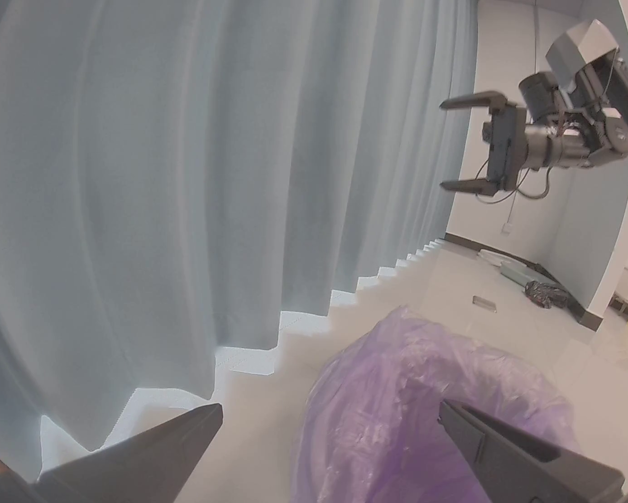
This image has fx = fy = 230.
Prompt: how far away is the point at x=360, y=170 from the camera in this shot
I need it in centimeters.
Response: 64.7 cm.

Prompt: Depth order question: does the point at x=278, y=268 come after the point at x=154, y=296 going away from the camera?
Response: Yes.

Prompt: Looking at this photo, what's the depth of the point at x=458, y=140 (centimeters)?
Response: 157.7 cm.

Prompt: What is the true 3D distance from the point at x=154, y=296 to the point at x=173, y=395 (centimeters)?
Response: 21.2 cm.

Prompt: Find the distance between the point at x=173, y=395 and the camera. I need it in centimeters.
Response: 33.1 cm.

Prompt: I want to know how far the point at x=272, y=326 is from the camera. I need it in centimeters.
Response: 45.8 cm.

